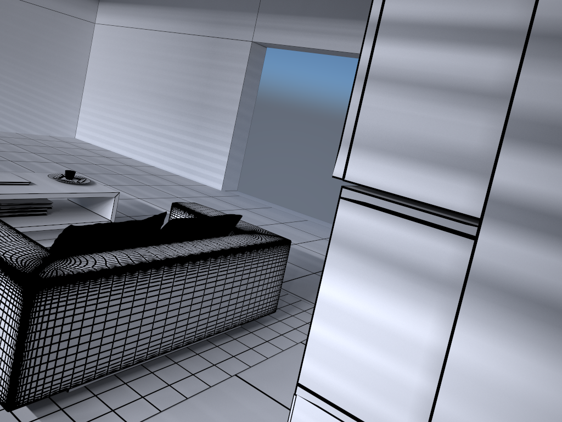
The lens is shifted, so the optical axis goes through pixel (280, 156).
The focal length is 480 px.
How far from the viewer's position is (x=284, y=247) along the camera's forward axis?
2937mm

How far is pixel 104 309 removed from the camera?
1936 millimetres

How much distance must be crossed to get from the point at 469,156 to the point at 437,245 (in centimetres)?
15

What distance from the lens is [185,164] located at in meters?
7.62

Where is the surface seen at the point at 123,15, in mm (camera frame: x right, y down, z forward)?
(-2824, -2548, 8688)

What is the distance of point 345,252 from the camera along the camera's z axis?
0.88m

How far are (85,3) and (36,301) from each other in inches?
332

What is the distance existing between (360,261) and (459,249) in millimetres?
174

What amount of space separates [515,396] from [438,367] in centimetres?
24

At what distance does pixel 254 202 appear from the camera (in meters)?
6.82

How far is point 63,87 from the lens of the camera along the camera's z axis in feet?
29.4

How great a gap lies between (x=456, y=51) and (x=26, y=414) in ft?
6.44

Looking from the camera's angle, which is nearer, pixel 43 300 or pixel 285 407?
pixel 43 300

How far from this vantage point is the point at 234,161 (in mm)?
7255

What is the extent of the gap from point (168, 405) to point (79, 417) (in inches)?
13.8

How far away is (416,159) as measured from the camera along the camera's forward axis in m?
0.81

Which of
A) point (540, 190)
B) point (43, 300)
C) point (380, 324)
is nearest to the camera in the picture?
point (540, 190)

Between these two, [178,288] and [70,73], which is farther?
[70,73]

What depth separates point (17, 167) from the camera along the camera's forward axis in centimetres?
581

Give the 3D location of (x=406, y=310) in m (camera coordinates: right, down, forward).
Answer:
(0.21, 0.26, 0.81)

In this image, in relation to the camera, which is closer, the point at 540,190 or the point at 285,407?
the point at 540,190

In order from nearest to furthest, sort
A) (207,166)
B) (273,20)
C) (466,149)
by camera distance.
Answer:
(466,149) < (273,20) < (207,166)

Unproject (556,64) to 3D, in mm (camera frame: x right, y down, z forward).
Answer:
(308, -104, 540)
